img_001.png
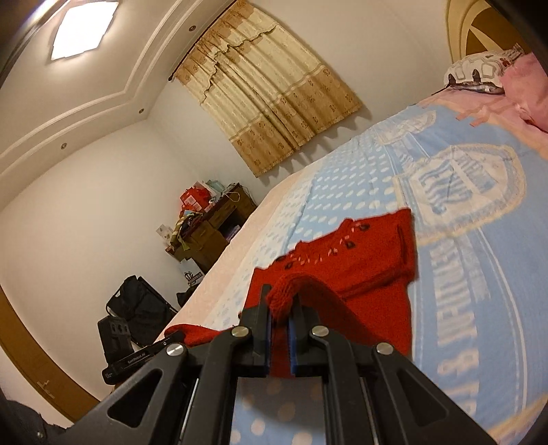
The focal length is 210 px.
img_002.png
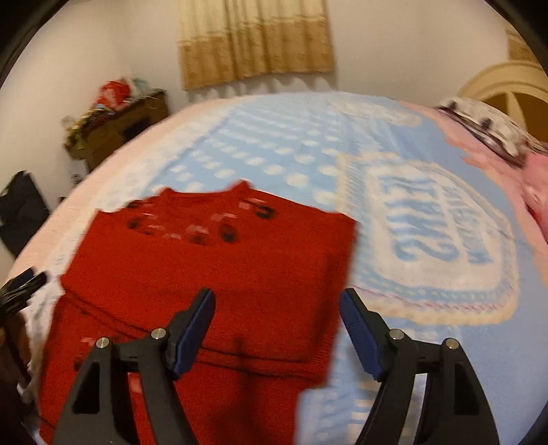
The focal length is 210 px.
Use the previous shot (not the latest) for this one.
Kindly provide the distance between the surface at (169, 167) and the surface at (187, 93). 3.5 ft
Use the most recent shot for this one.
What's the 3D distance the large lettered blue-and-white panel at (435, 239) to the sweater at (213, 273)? 0.8 ft
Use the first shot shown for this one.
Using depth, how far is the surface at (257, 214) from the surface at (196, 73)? 6.7 ft
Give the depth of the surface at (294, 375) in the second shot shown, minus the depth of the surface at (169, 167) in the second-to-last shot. -8.0 ft
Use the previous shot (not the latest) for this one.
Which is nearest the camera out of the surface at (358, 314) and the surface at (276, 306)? The surface at (276, 306)
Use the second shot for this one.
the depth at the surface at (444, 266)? 0.6 ft
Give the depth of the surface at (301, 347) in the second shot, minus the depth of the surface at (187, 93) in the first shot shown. -6.3 ft
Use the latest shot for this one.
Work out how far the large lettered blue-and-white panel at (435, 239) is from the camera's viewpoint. 0.6 ft
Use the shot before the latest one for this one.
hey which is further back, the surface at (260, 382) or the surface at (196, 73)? The surface at (196, 73)
